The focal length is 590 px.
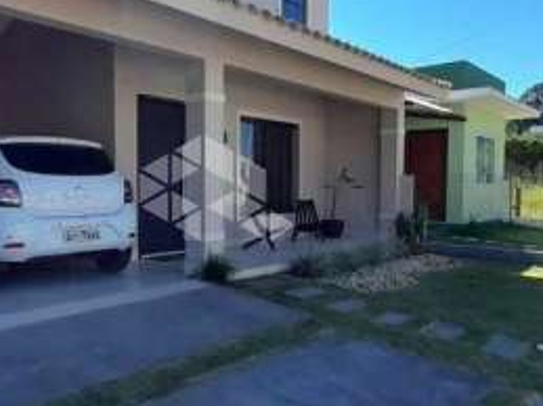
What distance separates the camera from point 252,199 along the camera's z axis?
10591mm

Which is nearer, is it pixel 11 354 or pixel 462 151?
pixel 11 354

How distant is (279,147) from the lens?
11397 millimetres

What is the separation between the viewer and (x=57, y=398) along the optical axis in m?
3.48

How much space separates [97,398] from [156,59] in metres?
5.12

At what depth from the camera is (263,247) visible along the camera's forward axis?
9227mm

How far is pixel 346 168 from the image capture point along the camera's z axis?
1244 centimetres

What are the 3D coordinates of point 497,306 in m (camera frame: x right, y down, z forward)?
(2.67, 1.23, 7.35)

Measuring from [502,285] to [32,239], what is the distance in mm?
6545

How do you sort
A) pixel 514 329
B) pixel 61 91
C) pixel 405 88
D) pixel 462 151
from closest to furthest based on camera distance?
pixel 514 329, pixel 61 91, pixel 405 88, pixel 462 151

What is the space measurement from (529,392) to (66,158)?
4592 millimetres

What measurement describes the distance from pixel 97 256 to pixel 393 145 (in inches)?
274

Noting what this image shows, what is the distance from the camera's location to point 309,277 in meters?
8.03

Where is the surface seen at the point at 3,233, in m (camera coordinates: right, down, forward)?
(-2.51, 0.28, 5.25)

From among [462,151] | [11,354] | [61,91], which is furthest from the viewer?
[462,151]

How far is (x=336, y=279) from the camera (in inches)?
327

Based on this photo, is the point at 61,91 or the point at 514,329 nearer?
the point at 514,329

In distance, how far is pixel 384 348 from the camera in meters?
5.23

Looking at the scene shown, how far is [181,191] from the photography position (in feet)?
27.0

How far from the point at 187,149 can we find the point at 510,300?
14.8ft

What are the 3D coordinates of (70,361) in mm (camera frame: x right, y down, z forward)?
(-1428, 1108, 4026)

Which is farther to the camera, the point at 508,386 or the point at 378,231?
the point at 378,231

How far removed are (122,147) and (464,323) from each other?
439cm
